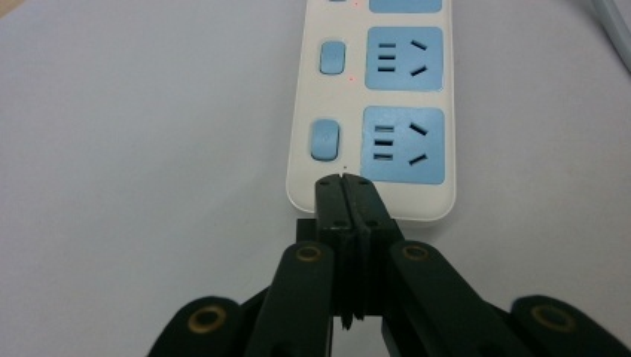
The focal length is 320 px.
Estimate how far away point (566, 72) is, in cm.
17.2
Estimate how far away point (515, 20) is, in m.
0.183
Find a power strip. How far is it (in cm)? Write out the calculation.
Location: (374, 127)
Edges: (295, 111), (453, 111)
Size in the image = 453 - 295 = 158 px
Real size: about 7.0 cm
Depth = focal length * real size / size in the image = 320 * 7.0 / 158 = 14.2 cm
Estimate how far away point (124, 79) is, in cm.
20.1
